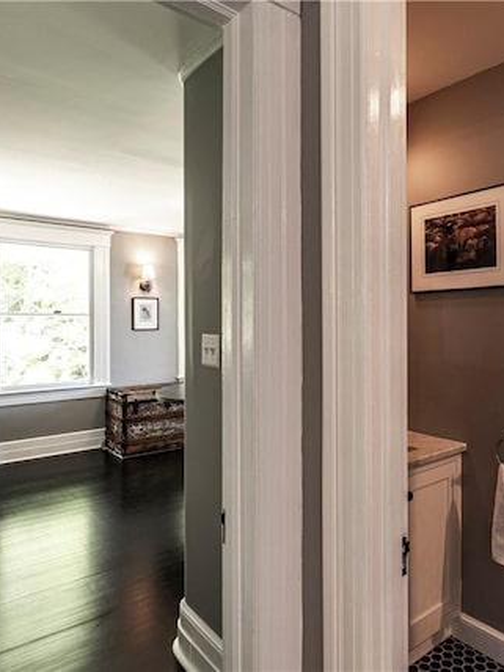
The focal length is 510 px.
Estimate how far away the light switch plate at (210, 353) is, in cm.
167.9
